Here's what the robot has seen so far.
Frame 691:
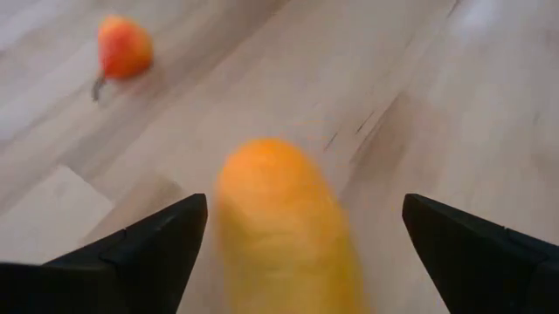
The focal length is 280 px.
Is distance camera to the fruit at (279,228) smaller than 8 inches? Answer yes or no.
yes

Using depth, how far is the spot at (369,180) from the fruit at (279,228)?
2.7 inches

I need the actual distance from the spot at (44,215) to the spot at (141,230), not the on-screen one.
4.1 inches

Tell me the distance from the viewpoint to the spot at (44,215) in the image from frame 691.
5.4 inches

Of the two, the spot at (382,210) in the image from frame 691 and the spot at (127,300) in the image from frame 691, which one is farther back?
the spot at (382,210) in the image from frame 691

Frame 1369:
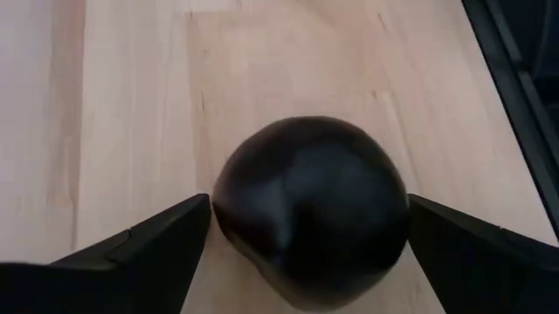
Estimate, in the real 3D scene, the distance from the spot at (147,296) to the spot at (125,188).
2.4 inches

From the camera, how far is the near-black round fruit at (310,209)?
3.1 inches

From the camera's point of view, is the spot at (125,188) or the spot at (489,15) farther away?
the spot at (489,15)

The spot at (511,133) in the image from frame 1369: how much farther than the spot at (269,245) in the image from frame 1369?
2.2 inches

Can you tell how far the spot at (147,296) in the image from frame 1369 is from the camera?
2.6 inches

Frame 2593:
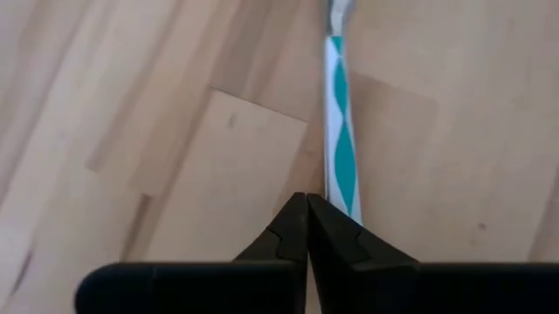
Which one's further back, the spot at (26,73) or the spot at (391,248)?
the spot at (26,73)

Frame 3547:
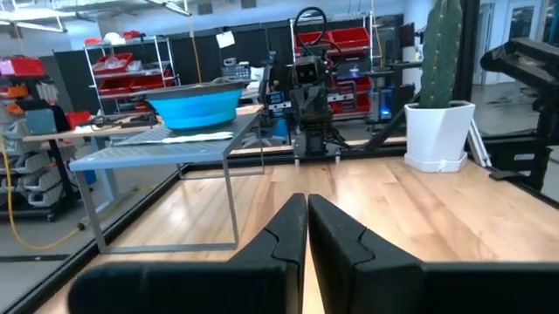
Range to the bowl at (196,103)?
19.2 inches

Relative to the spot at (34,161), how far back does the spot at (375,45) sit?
54.1 inches

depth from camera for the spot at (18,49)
167.1 inches

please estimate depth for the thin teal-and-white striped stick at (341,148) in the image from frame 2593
3.8 inches

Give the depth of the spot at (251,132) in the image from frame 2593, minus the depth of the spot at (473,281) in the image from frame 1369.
1.0 inches

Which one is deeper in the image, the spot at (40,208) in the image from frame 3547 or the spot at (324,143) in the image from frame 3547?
the spot at (40,208) in the image from frame 3547

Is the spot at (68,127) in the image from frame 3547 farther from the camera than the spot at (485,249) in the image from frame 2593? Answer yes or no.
yes

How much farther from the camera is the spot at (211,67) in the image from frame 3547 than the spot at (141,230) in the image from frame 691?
173.7 inches

